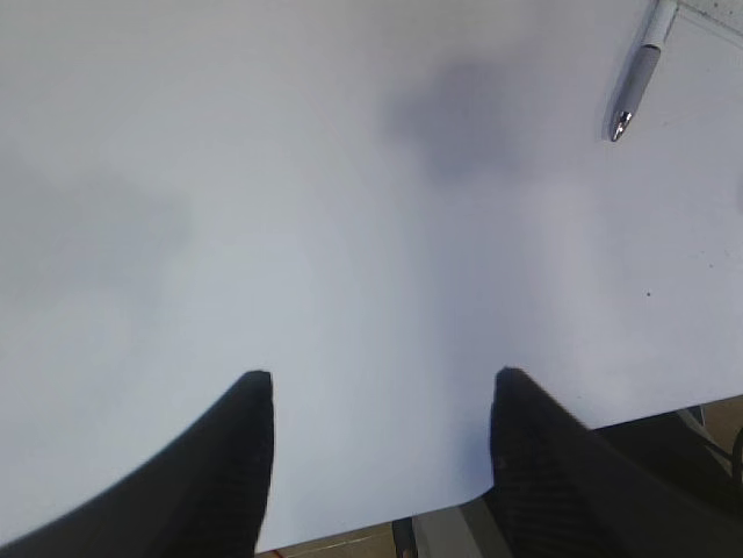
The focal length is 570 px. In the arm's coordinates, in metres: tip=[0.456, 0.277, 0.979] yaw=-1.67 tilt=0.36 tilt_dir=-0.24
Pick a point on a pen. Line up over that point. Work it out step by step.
Pen: pixel (646, 58)
Spot straight below the gripper: (358, 312)
Offset right in the image ~ 0.159 m
Offset up in the image ~ 0.145 m
Image right, in the arm's axes = (cos(yaw), sin(yaw)) = (cos(-1.67), sin(-1.67)) = (-0.099, -0.995)
Image up, in the arm's axes = (-sin(yaw), cos(yaw)) = (0.995, -0.099)
Move = offset right * image right + offset up * image up = 0.159 * (-0.099, -0.995) + 0.145 * (0.995, -0.099) = (0.129, -0.173) m
Goal = tip + move = (0.456, 0.277) + (0.129, -0.173) = (0.585, 0.104) m
Length of the move = sqrt(0.129**2 + (-0.173)**2) = 0.216 m
Lined up already (within 0.02 m)? 0.216 >= 0.02, so no
